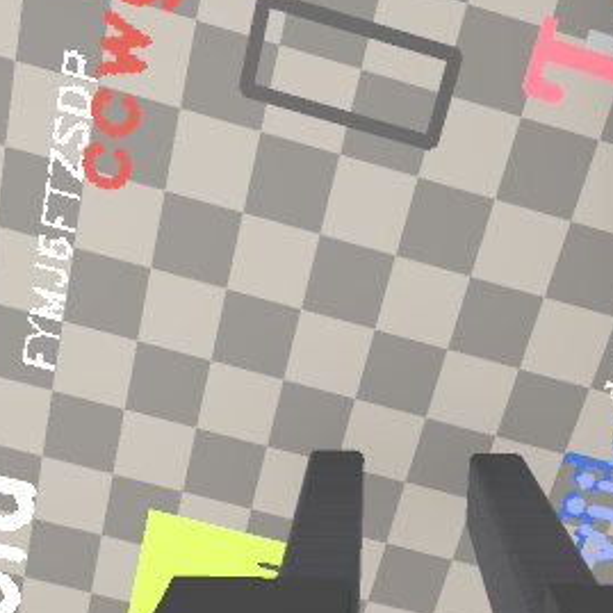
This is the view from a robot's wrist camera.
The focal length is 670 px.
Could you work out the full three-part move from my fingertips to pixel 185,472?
left by 50 millimeters, then up by 1 millimeter, then forward by 6 millimeters
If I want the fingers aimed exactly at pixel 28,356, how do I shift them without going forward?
left by 81 millimeters, then up by 28 millimeters
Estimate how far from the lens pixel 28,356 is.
140 millimeters
